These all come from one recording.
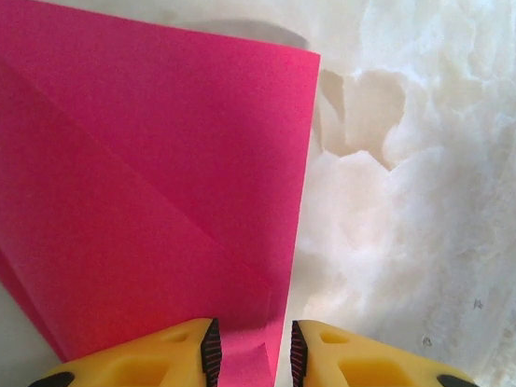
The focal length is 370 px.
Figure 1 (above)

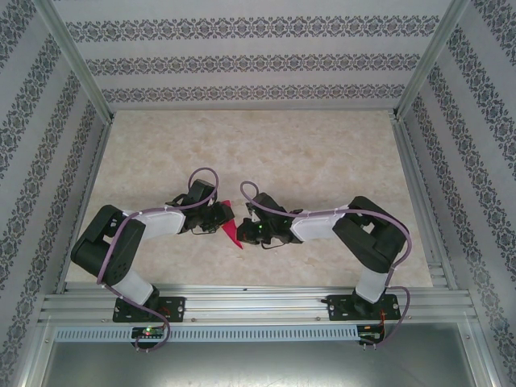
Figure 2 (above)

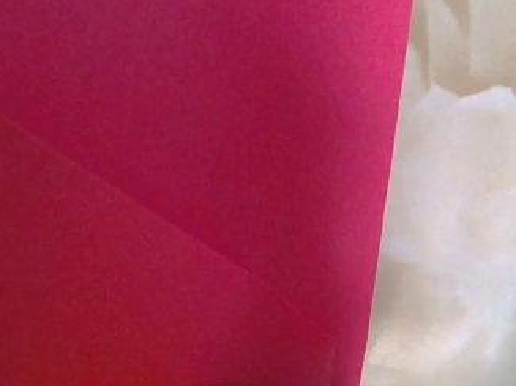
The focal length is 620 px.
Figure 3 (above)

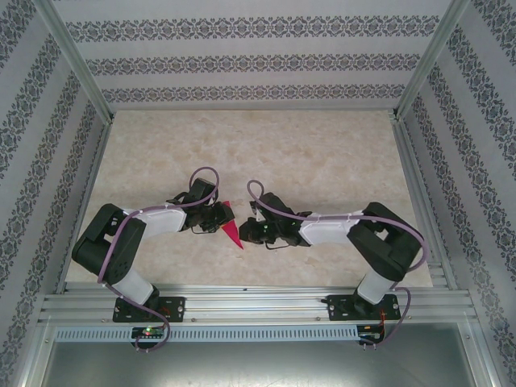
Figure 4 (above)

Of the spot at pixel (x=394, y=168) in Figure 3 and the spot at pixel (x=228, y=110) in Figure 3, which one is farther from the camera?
The spot at pixel (x=394, y=168) in Figure 3
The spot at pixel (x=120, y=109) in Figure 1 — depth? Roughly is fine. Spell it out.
Six centimetres
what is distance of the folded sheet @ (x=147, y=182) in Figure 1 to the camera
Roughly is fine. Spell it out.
Seven centimetres
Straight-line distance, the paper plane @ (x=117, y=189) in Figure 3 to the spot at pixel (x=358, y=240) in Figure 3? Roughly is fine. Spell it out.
Four centimetres
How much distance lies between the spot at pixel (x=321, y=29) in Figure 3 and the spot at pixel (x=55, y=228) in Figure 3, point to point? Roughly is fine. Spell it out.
Four centimetres
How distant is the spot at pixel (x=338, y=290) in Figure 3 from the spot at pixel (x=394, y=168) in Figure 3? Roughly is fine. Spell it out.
Two centimetres
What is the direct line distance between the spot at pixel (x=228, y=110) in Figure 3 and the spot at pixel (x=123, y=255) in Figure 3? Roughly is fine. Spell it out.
Two centimetres
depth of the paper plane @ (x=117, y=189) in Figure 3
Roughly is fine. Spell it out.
Seven centimetres
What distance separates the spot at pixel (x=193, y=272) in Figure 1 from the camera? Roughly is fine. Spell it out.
Eight centimetres
